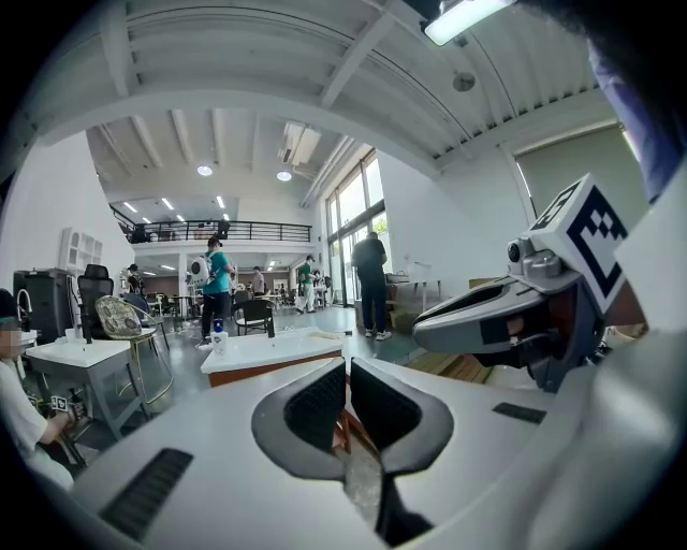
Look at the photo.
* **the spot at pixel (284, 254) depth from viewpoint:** 639 cm.
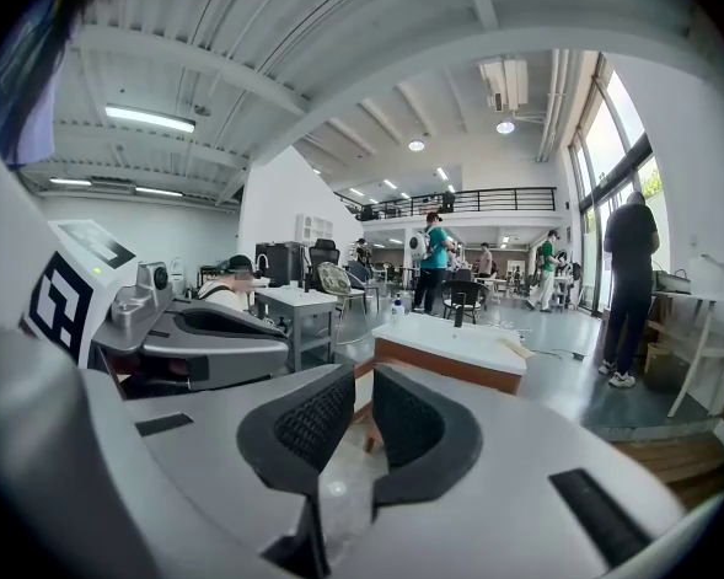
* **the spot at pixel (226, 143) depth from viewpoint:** 208 cm.
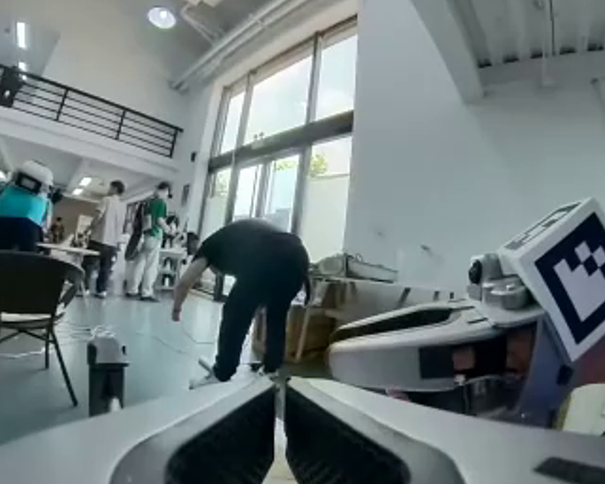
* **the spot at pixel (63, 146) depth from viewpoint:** 402 cm.
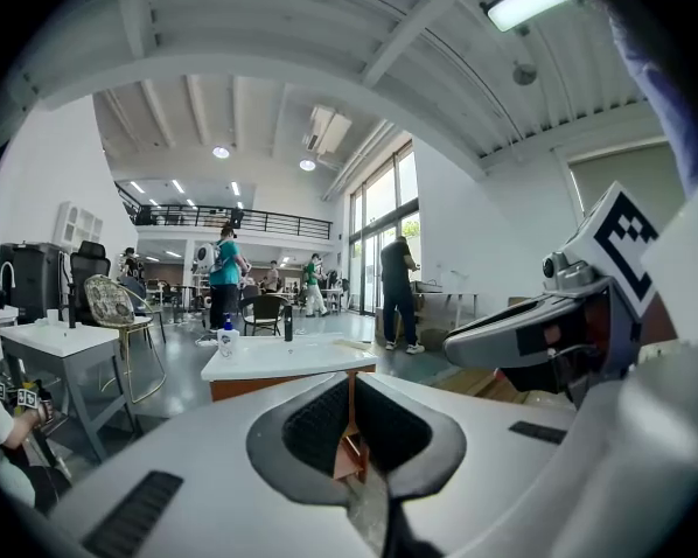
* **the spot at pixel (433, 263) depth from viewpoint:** 279 cm.
